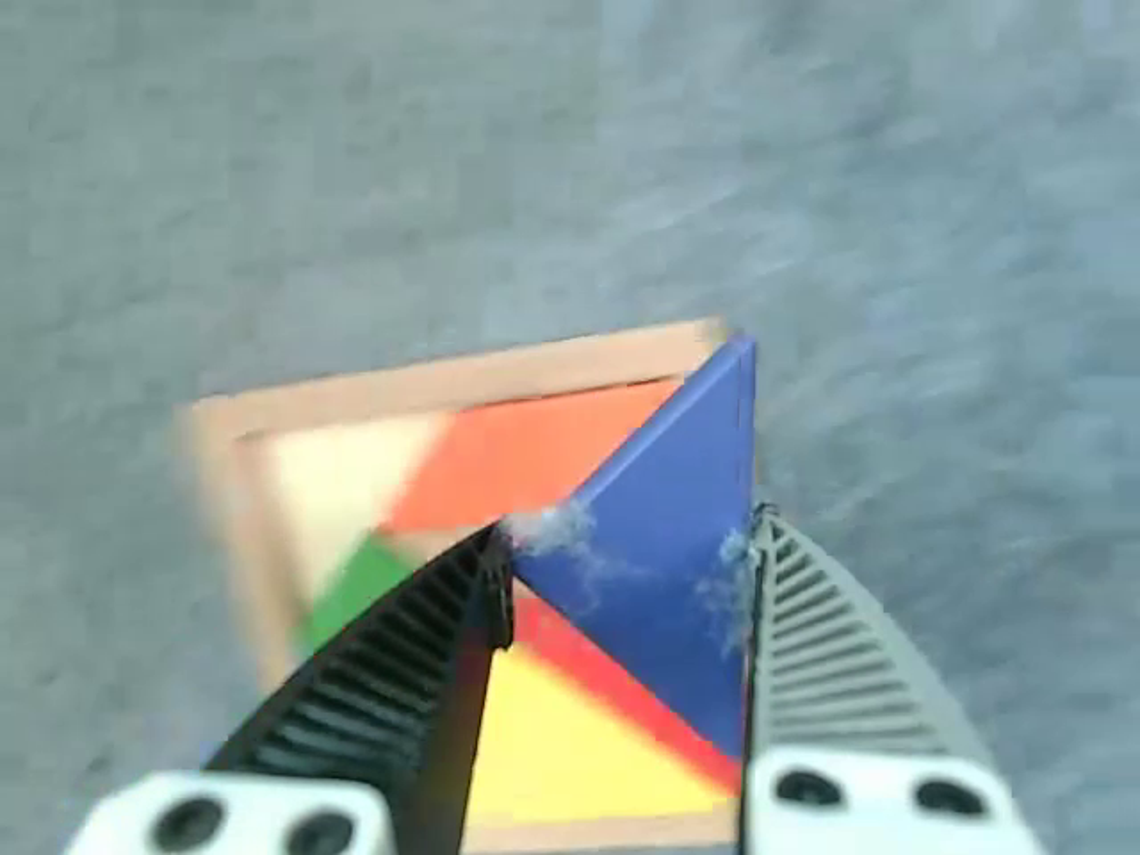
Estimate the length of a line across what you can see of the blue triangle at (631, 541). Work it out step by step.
True size ≈ 3.5 cm
Edges: (517, 536), (743, 547)
Size in pixels = sqrt((743 - 517)^2 + (547 - 536)^2) = 226 px
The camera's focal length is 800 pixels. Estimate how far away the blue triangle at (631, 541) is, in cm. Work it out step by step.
Depth = focal length * true size / size in pixels = 800 * 3.5 / 226 = 12.4 cm
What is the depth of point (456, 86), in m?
0.167
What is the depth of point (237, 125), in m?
0.175
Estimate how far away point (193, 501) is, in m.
0.197
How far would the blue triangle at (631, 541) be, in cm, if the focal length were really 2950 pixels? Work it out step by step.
Depth = focal length * true size / size in pixels = 2950 * 3.5 / 226 = 45.7 cm
